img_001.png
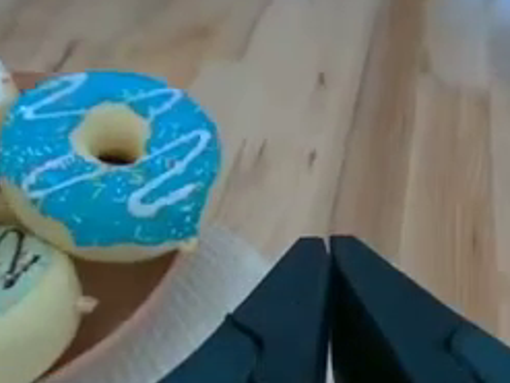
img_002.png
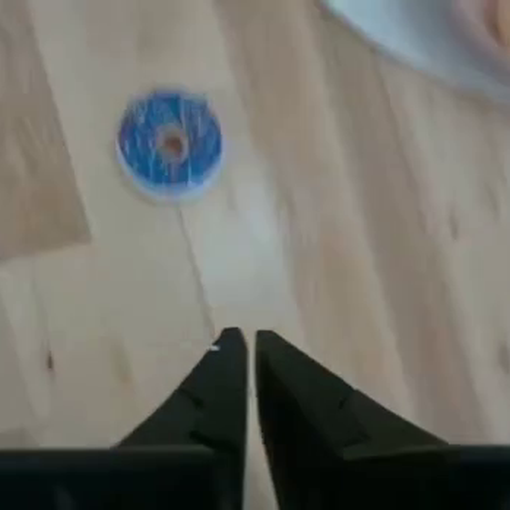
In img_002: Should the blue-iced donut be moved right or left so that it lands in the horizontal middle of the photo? Right.
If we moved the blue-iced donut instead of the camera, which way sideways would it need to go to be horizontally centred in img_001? Right.
